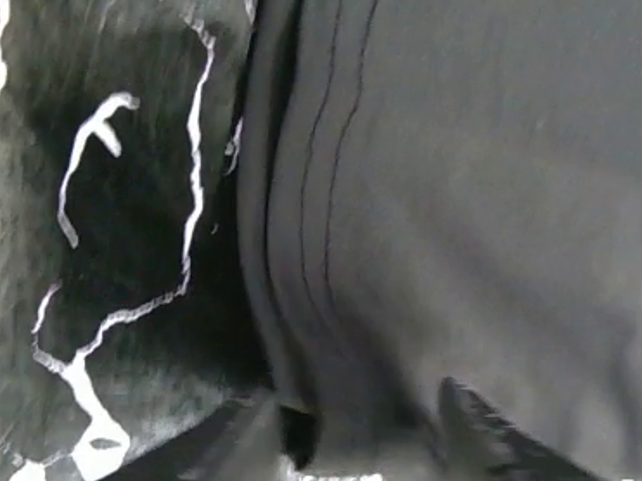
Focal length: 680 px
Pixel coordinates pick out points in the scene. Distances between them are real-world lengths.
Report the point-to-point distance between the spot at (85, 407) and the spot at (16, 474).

0.020 m

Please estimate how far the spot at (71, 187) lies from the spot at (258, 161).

0.034 m

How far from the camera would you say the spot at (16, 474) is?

0.137 m

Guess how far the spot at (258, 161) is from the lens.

0.132 m

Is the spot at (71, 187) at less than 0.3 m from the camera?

yes

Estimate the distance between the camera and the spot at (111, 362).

0.136 m

